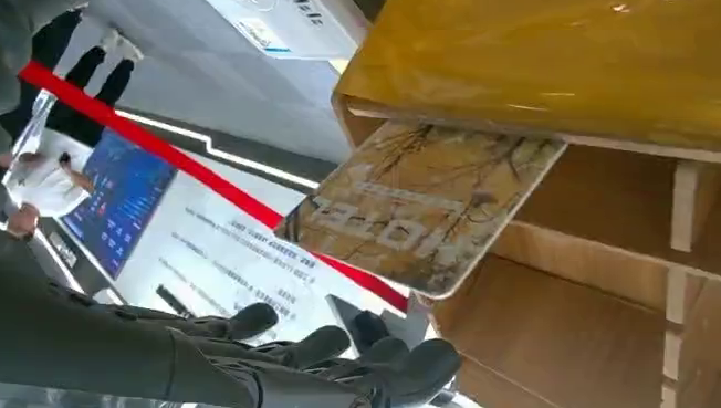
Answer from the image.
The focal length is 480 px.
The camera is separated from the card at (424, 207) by 108 millimeters.
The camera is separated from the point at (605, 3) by 115 millimeters.
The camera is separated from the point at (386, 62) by 152 millimeters.
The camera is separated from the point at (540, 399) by 217 millimeters.
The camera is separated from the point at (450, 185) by 111 millimeters.
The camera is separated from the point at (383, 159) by 129 millimeters.
